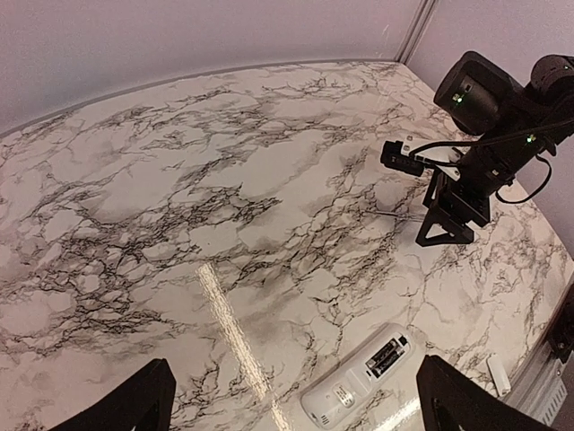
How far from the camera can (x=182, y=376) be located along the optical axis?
256 millimetres

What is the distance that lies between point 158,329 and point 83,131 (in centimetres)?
34.2

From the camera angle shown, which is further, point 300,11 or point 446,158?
point 300,11

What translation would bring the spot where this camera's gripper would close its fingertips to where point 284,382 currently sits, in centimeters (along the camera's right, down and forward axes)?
(-0.9, 10.8, 18.1)

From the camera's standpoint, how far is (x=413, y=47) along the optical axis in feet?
2.38

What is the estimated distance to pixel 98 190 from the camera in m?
0.34

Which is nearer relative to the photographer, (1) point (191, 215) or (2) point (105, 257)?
(2) point (105, 257)

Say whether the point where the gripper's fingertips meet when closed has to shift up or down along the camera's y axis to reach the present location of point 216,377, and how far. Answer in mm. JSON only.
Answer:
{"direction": "down", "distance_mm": 99}

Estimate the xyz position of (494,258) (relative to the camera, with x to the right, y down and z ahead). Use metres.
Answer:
(0.333, 0.060, 0.421)

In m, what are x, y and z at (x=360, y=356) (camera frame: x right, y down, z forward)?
(0.071, 0.140, 0.288)

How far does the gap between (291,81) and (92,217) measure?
1.438ft

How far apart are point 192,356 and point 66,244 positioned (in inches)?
8.07

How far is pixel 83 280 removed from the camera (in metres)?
0.28

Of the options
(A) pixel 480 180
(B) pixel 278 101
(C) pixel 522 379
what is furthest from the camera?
(B) pixel 278 101

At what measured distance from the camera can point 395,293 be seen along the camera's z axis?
13.90 inches

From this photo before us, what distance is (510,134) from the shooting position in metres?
0.24

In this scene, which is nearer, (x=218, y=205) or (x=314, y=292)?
(x=314, y=292)

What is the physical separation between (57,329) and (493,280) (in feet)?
1.93

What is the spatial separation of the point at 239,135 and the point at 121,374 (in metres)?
0.36

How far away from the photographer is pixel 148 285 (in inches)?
11.74

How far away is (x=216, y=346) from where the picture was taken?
0.28 meters

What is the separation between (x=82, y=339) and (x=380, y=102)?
645 mm

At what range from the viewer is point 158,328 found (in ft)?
0.91

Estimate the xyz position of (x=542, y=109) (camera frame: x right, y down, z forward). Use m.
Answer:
(0.227, -0.101, 0.197)

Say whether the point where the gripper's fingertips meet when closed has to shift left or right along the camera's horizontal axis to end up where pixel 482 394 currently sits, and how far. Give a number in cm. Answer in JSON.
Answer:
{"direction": "right", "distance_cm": 5.0}

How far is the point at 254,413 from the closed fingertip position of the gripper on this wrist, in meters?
0.21

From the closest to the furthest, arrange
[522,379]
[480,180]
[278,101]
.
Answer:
1. [480,180]
2. [522,379]
3. [278,101]
